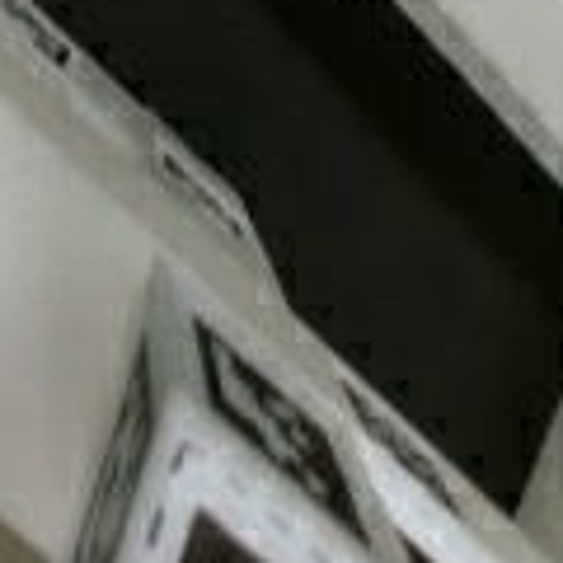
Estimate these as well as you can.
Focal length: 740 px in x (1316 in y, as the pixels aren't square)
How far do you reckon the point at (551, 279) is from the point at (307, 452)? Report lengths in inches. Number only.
6.2
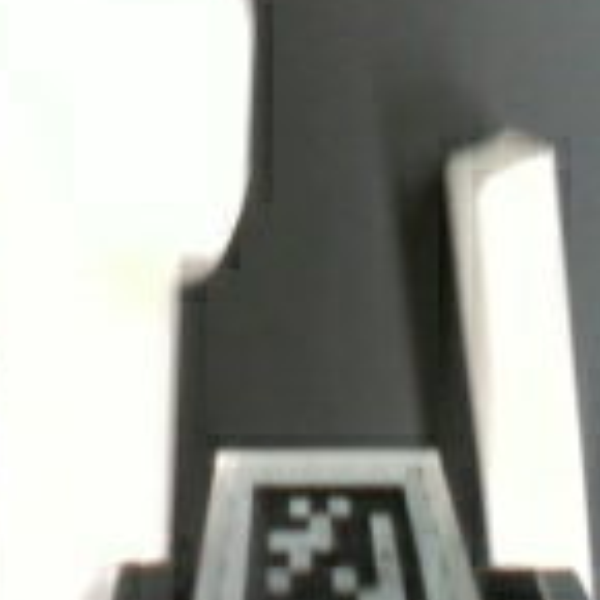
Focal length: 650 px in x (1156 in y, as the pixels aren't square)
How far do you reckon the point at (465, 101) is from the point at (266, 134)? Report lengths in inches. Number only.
2.5
